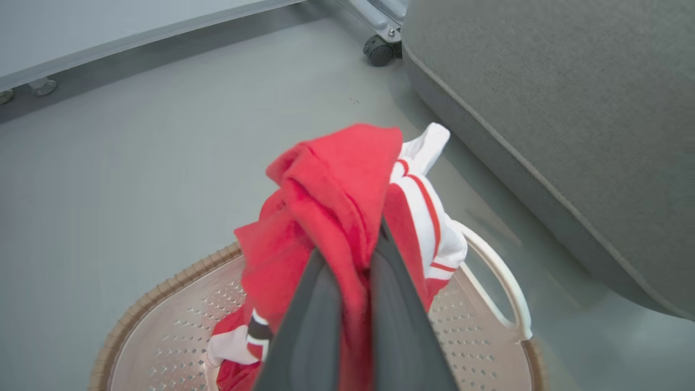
Operator: What distance is point 111,71 from the camera at (millimetres)? Roughly is fine.
Robot: 470 mm
Operator: What distance is point 384,262 from the camera at (millimetres)? Roughly is fine.
Robot: 71 mm
Operator: What distance is point 254,106 from the camera at (millimetres)? Roughly is fine.
Robot: 472 mm
Operator: What distance is point 543,69 from the camera at (millimetres)? Roughly is fine.
Robot: 273 mm
Operator: What distance is point 303,315 from the camera at (millimetres)? Roughly is fine.
Robot: 57 mm
